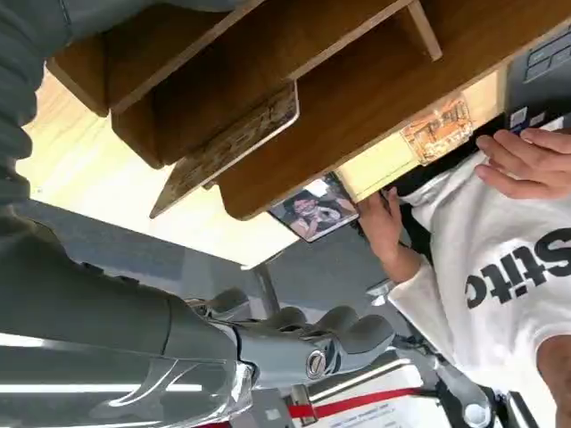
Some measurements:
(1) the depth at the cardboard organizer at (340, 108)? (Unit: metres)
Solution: 0.153 metres
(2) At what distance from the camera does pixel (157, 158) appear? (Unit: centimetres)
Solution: 15.4 centimetres
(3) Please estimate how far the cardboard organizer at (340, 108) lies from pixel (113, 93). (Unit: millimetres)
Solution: 85 millimetres
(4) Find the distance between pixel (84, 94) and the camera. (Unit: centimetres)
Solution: 13.2 centimetres
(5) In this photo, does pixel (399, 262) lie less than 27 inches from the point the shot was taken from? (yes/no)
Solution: no
